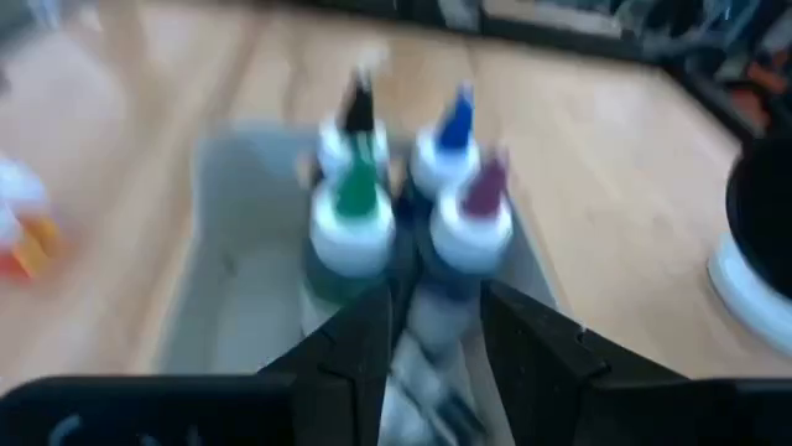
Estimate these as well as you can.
| the bottle at (353,224) L/R of the gripper | left |
| the bottle at (353,224) forward separation from the jaw tips along the approach axis | 0.028 m |
